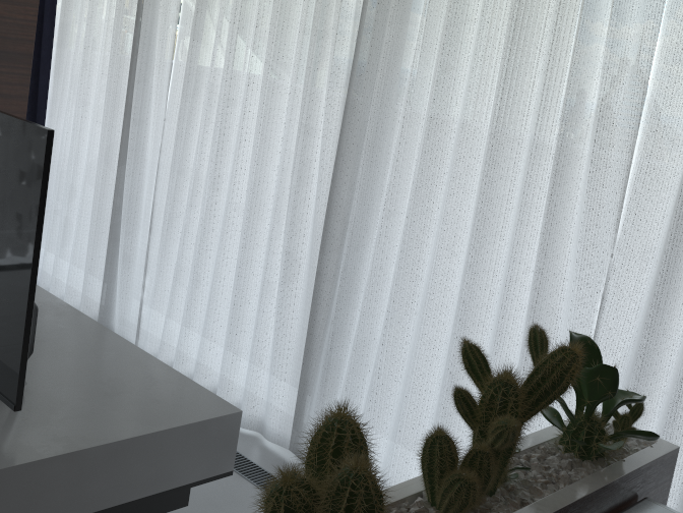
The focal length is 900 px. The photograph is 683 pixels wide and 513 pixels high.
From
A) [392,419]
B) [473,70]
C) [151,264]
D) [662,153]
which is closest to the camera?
[662,153]

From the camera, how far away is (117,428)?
95.6 inches

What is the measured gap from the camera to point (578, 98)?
257 cm

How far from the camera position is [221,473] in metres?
2.68

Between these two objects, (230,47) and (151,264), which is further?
(151,264)

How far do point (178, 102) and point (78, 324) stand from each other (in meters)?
1.24

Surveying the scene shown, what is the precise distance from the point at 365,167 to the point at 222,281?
99 centimetres

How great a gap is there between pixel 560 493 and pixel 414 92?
1800mm

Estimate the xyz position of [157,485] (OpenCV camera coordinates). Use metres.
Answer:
(-0.50, 0.62, 2.50)

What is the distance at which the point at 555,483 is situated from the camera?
5.07 feet

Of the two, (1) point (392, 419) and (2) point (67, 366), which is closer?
(2) point (67, 366)

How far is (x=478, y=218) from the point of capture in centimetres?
281

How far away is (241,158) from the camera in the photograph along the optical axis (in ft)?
12.0

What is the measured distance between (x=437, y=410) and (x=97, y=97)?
2401 mm

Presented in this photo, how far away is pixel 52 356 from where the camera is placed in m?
2.81

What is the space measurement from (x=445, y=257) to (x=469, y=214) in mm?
160

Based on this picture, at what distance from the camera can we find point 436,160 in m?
2.95

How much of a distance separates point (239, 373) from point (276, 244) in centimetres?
59

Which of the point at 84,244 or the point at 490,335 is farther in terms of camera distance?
the point at 84,244

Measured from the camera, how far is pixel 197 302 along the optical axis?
3.90m

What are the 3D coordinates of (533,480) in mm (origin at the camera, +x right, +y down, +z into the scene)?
(306, 356, 1484)

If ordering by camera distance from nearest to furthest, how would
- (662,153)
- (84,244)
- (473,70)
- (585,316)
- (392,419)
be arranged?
(662,153)
(585,316)
(473,70)
(392,419)
(84,244)

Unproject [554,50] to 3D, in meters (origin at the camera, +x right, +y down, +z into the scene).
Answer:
(0.63, -0.61, 2.62)
